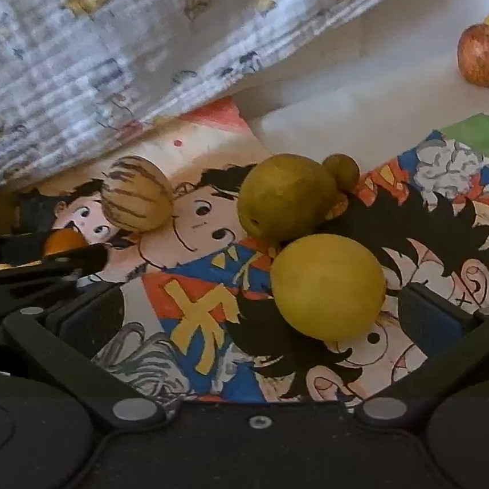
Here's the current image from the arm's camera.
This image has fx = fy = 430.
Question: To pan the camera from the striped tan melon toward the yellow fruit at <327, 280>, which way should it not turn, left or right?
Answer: Left

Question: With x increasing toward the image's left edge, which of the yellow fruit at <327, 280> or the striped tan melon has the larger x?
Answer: The striped tan melon

